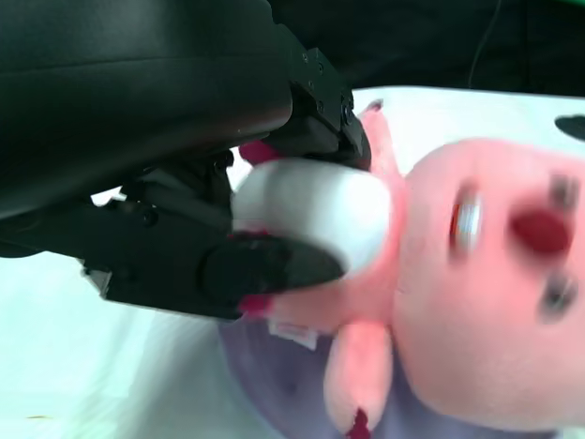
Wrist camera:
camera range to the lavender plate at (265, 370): 0.209m
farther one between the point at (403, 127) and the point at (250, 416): the point at (403, 127)
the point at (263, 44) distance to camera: 0.081m
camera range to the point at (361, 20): 0.742m
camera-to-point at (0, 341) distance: 0.212m
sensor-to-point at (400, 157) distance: 0.381m
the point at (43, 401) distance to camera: 0.193m
